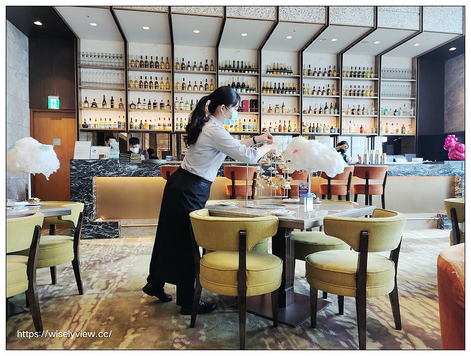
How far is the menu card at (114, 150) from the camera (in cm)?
502.6
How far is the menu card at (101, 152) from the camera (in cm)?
500.1
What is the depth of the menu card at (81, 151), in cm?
499.7
